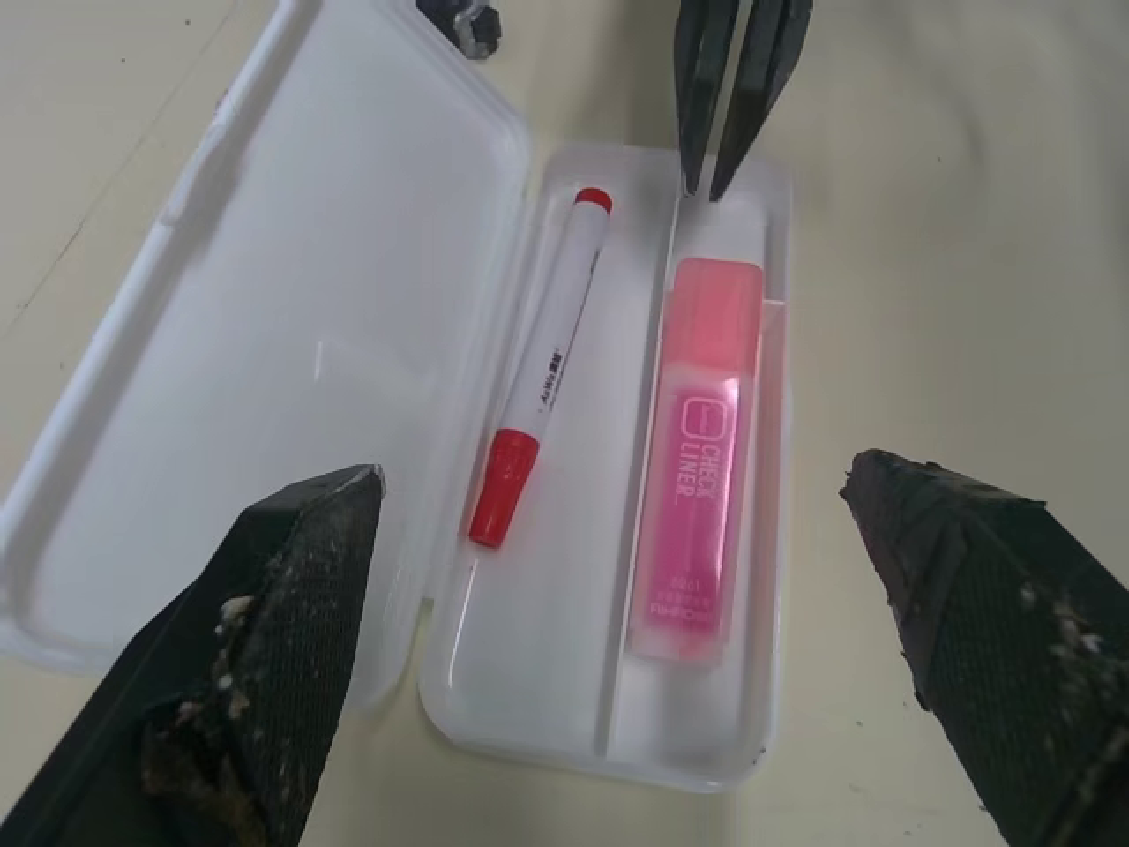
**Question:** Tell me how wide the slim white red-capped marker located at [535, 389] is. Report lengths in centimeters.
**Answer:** Something like 1.4 cm.

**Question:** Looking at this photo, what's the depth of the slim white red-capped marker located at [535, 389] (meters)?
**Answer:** 0.215 m.

